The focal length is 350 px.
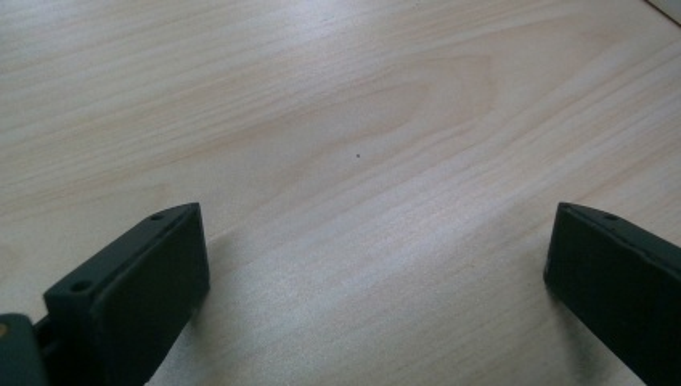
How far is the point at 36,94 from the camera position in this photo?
15.4cm

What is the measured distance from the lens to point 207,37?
0.170 meters

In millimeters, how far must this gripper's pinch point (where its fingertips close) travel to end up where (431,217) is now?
32

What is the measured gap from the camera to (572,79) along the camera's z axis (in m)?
0.164

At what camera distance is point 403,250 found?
128mm

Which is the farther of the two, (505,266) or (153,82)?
(153,82)

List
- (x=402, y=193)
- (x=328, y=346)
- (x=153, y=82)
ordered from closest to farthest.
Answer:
1. (x=328, y=346)
2. (x=402, y=193)
3. (x=153, y=82)

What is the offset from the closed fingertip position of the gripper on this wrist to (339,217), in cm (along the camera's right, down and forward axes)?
(-1.0, 0.2, 1.9)

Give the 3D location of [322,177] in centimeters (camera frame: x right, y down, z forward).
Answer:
(-0.7, -0.6, 13.9)

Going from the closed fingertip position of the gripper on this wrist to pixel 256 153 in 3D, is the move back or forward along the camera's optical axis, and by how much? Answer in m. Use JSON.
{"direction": "forward", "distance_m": 0.030}

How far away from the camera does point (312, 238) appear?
12.9 centimetres

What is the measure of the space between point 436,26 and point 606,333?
0.504 ft

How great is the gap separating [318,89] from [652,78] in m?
0.160

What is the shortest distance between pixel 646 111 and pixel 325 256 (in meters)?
0.160

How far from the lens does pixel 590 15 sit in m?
0.183

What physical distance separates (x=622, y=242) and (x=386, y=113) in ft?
0.330

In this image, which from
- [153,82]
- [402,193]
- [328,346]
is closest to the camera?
[328,346]

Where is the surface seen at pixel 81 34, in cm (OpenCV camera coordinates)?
(-12.7, -7.8, 17.0)

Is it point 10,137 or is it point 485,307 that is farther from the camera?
point 10,137

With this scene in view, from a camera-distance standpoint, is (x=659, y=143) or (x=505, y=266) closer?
(x=505, y=266)

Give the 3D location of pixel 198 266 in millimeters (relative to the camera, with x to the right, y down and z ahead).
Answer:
(-38, 19, 92)

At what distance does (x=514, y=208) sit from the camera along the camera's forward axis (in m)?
0.136

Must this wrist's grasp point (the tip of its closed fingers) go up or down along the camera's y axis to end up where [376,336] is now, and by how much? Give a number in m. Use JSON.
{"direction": "down", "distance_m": 0.040}

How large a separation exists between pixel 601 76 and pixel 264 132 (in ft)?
0.529

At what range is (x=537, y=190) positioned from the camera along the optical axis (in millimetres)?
139

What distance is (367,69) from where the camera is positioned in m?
0.164

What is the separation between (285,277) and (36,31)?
0.176 m
